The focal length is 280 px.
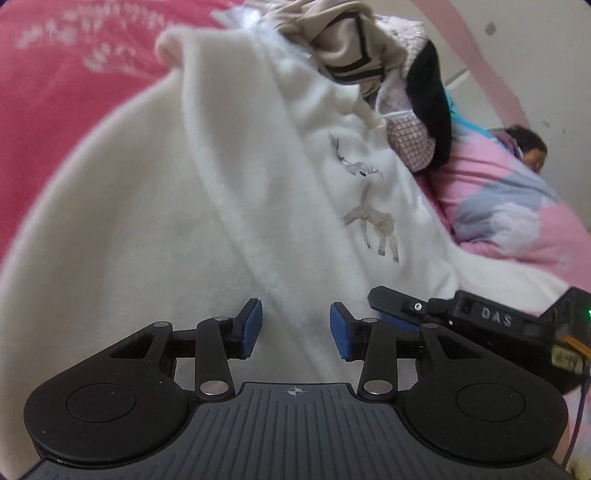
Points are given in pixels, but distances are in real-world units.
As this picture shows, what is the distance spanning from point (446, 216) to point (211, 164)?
633 millimetres

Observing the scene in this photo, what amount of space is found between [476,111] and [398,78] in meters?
0.93

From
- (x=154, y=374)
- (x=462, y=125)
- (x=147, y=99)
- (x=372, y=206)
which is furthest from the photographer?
(x=462, y=125)

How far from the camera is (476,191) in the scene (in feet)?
1.72

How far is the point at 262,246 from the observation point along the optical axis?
0.16 meters

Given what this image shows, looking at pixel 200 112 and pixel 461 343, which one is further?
pixel 200 112

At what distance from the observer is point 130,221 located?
126 millimetres

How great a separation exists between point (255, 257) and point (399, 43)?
54.0cm

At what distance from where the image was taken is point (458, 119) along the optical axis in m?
0.62

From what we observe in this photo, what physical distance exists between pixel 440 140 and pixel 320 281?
0.50 meters

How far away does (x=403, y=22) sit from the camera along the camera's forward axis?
46.2 cm

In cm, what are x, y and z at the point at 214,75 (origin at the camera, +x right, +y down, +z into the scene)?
(-6.7, -13.7, 18.9)

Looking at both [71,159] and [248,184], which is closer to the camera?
[71,159]

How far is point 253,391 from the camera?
61 mm

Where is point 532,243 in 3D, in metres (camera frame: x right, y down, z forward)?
(0.477, 0.001, 0.407)

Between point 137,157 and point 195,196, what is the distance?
44mm

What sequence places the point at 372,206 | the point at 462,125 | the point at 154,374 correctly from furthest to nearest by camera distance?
1. the point at 462,125
2. the point at 372,206
3. the point at 154,374

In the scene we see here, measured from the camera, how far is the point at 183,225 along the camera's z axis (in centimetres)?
14.5

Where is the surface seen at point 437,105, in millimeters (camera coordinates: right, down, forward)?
(285, -279, 455)

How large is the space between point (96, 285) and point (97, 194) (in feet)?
0.15

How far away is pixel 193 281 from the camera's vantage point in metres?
0.14

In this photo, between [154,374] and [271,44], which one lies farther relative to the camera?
[271,44]

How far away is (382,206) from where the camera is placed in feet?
1.07
